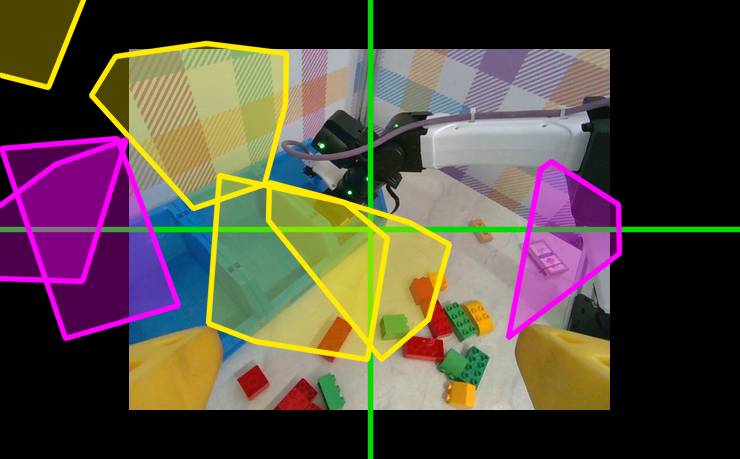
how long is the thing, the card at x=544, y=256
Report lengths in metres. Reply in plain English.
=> Looks like 0.089 metres.
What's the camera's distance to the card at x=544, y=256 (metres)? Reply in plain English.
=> Looks like 0.663 metres.
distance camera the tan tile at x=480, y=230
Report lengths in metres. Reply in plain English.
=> Roughly 0.689 metres.
